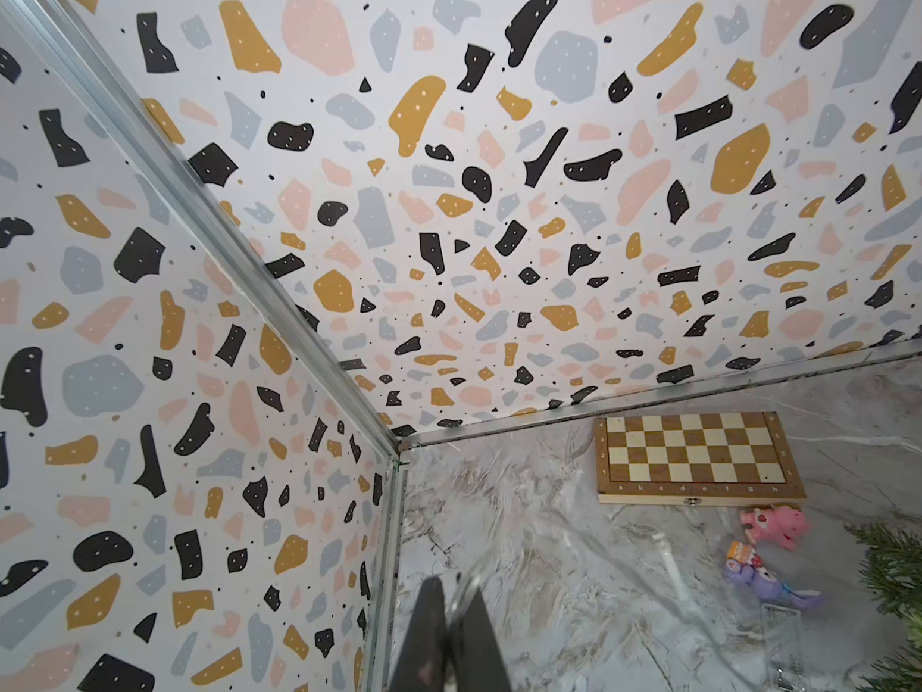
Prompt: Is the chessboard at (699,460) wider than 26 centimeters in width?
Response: No

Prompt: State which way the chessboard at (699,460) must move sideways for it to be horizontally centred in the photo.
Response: left

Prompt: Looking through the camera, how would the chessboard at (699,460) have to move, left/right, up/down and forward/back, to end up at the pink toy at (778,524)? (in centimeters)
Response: 5.6 to the right, 5.9 down and 6.6 back

